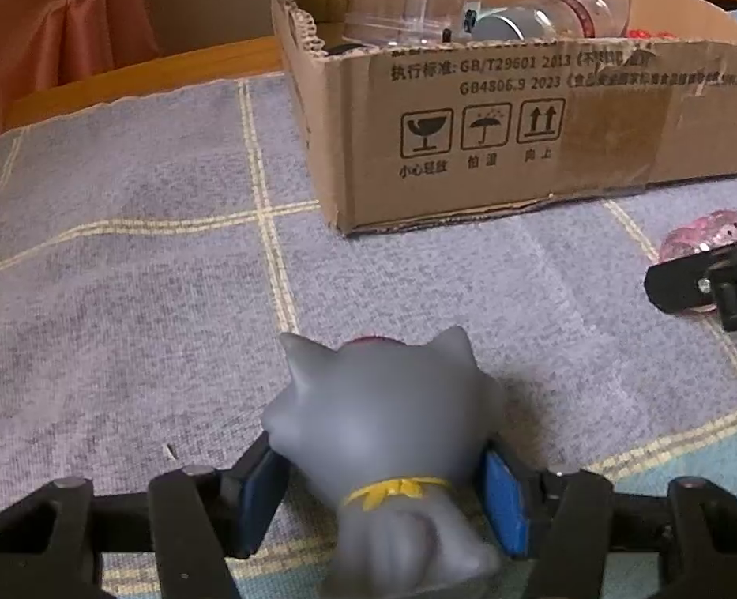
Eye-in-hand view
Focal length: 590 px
1. ok so the spot at pixel (554, 73) and the spot at pixel (0, 149), which one is further away from the camera in this shot
the spot at pixel (0, 149)
2. Of the spot at pixel (554, 26) and the spot at pixel (565, 253), is the latter farther from the camera?
no
3. What's the range from the camera to the spot at pixel (120, 343), in cm?
19.2 centimeters
4. Give the 3D distance separating the spot at pixel (430, 144) and the spot at pixel (77, 353). Give it in cm.
14.8 centimeters
5. If you measured straight from the spot at pixel (120, 343) to the spot at pixel (565, 253) with a ruler, what would you get, in cm?
17.2 centimeters
6. In this picture, how far from the camera is the spot at pixel (77, 353), in cm?
18.8 centimeters
7. How much distance separates the camera from the spot at pixel (430, 144), in cm?
21.1 centimeters
